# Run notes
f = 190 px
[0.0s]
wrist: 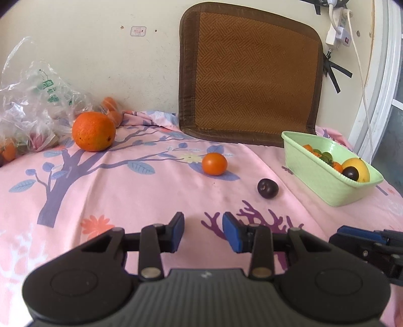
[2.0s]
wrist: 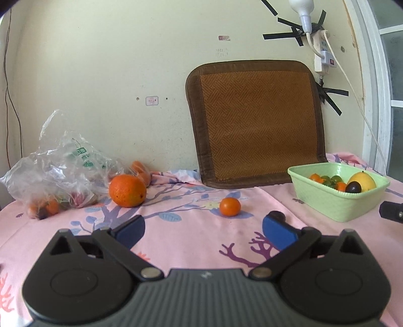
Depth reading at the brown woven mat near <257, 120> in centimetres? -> 47.2
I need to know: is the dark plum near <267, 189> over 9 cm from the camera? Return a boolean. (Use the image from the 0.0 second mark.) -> true
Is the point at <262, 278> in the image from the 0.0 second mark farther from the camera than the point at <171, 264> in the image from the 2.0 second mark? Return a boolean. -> false
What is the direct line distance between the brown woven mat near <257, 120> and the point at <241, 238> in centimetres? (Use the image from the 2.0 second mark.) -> 34.3
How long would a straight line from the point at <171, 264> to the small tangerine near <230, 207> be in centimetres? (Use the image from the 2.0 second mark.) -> 12.8
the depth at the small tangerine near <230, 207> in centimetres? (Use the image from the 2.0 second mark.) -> 27.9
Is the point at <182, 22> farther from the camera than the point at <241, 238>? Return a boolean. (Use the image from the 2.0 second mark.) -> true
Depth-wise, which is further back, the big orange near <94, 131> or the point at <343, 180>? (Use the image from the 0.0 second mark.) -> big orange near <94, 131>
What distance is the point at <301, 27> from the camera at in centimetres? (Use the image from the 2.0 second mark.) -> 40.1
